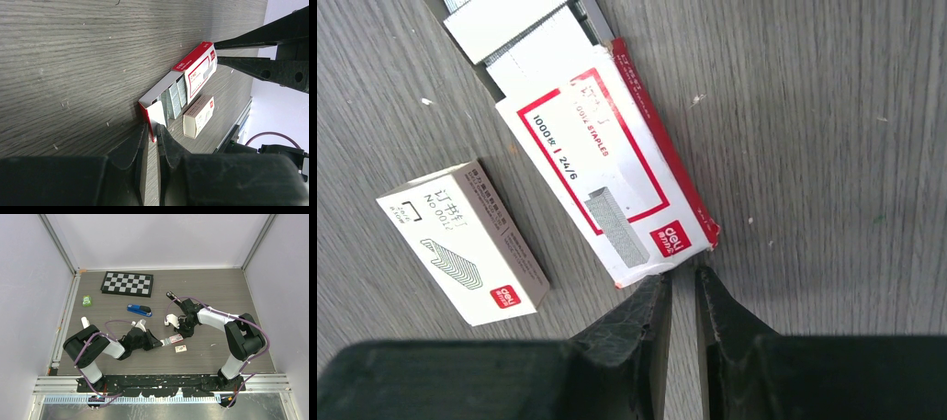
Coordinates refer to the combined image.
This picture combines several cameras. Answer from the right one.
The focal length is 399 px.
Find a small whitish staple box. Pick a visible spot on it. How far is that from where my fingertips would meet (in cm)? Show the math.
Where the fingertips would meet: at (681, 273), depth ≈ 14.9 cm
Small whitish staple box: at (463, 241), depth ≈ 13.0 cm
Ahead = object depth - fingertip depth = 13.0 - 14.9 = -1.9 cm
Right of the fingertips ≈ -7.1 cm
Down from the fingertips ≈ -1.3 cm
Distance = √(ahead² + right² + down²) = √((-1.9)² + (-7.1)² + (-1.3)²) = 7.5 cm
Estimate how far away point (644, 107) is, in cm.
11.0
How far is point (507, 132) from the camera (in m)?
0.129
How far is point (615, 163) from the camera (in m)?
0.112
